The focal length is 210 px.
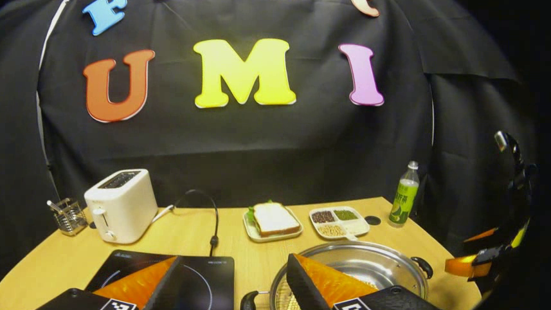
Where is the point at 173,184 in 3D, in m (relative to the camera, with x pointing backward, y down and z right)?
(-0.628, 0.113, -0.346)

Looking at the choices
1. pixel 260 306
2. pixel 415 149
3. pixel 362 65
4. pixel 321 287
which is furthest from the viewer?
pixel 415 149

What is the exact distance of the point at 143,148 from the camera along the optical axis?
23.07 inches

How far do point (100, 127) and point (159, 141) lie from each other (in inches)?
9.97

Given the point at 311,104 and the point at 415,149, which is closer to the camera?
the point at 311,104

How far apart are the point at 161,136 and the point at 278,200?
1.560 feet

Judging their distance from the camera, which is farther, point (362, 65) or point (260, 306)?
point (362, 65)

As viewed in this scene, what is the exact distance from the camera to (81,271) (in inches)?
8.35

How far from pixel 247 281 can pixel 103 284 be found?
27.0 centimetres

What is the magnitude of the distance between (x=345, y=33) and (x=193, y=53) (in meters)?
0.59

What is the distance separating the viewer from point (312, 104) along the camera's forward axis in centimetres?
67.8

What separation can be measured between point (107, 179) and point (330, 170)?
2.388ft

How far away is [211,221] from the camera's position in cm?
52.6

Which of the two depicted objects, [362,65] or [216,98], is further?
[362,65]

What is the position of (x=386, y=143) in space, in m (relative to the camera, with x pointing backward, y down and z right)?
(-0.755, -0.064, 0.456)

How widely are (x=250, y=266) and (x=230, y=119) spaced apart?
0.49m

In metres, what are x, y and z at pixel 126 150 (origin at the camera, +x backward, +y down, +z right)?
(-0.570, -0.028, -0.506)

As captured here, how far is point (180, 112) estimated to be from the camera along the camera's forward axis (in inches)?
23.50

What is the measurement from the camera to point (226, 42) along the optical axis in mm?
585

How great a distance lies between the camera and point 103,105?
517mm

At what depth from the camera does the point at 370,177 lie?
2.507 ft

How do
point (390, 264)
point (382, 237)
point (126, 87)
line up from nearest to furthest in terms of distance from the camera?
point (390, 264), point (382, 237), point (126, 87)

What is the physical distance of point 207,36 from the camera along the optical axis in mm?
567
